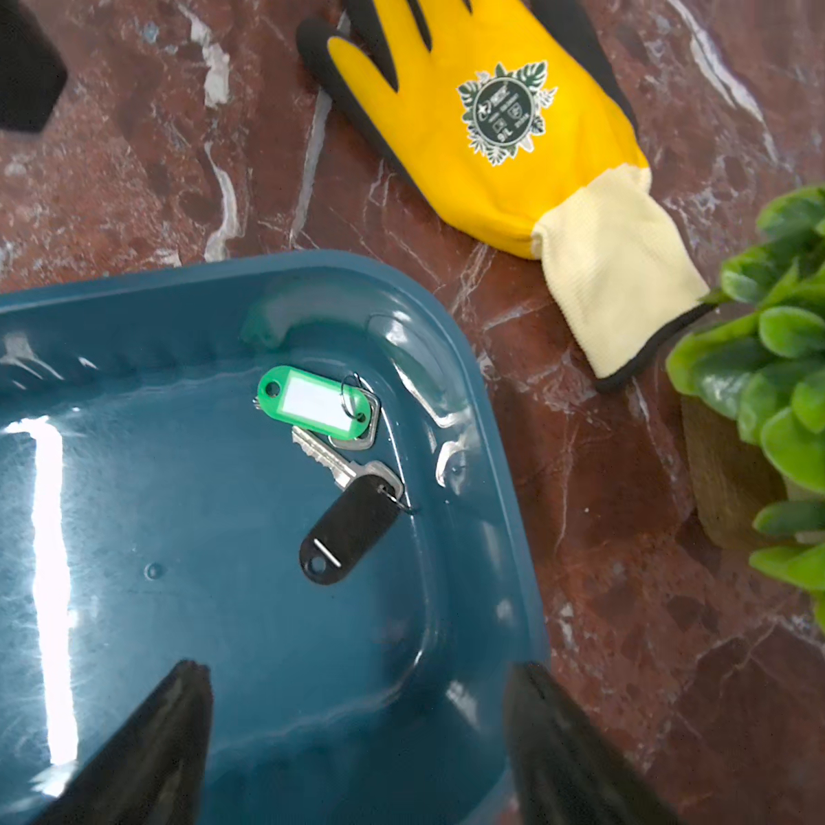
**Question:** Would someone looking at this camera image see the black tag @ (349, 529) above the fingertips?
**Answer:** Yes.

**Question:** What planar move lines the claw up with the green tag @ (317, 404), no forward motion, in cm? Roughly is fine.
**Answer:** 2 centimetres left and 0 centimetres up should do it.

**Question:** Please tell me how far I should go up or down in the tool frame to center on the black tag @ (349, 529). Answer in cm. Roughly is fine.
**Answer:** For the arm to point straight at the black tag @ (349, 529), its up/down shift in gripper coordinates is 4 centimetres down.

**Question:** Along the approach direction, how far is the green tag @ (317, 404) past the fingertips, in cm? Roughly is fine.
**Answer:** 11 centimetres from the fingertips.

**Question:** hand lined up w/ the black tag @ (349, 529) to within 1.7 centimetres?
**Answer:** No.

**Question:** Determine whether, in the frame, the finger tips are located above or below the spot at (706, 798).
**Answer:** The finger tips appear above the spot at (706, 798) in the frame.

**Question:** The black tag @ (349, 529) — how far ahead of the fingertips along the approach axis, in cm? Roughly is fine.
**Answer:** 9 centimetres ahead.

